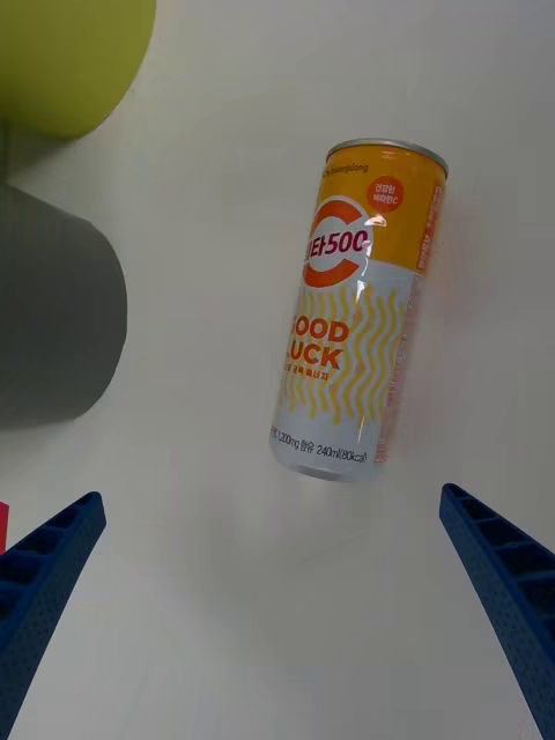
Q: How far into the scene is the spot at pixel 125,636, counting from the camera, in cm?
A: 30.1cm
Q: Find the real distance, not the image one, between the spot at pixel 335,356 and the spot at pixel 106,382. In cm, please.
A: 20.0cm
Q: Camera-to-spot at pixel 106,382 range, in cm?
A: 31.8cm
